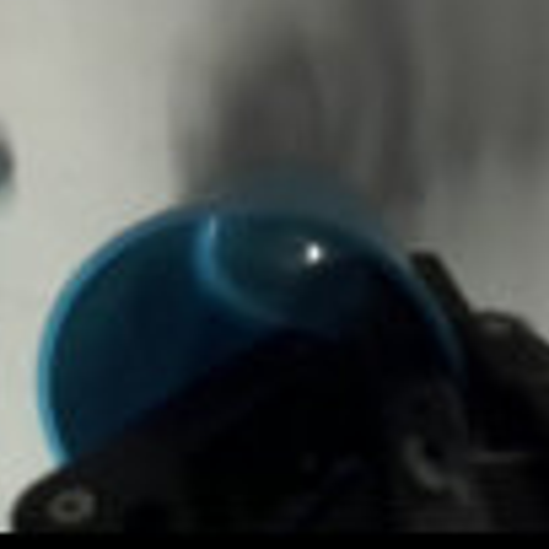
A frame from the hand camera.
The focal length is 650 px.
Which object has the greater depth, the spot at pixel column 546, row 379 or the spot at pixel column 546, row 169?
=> The spot at pixel column 546, row 169.
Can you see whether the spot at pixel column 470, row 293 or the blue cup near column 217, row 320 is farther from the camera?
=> The spot at pixel column 470, row 293.
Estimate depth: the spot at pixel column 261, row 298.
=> 19.1 centimetres.
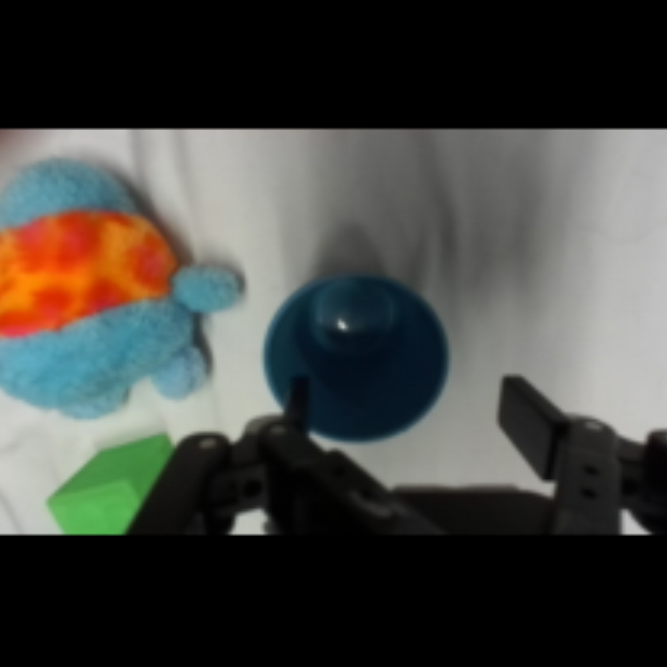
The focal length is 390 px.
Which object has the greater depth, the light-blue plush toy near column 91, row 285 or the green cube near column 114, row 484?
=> The green cube.
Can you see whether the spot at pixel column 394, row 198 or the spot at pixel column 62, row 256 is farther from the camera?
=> The spot at pixel column 394, row 198.
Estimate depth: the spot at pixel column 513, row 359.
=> 24.3 centimetres.
